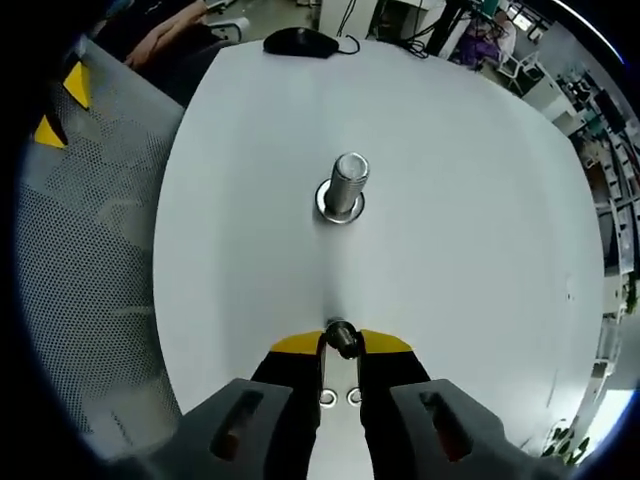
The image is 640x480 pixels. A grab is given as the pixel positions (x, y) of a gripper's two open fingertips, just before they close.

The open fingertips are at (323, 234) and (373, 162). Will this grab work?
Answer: Yes

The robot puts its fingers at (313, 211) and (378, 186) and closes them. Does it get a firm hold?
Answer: Yes

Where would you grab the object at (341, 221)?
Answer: [[322, 235], [361, 153]]

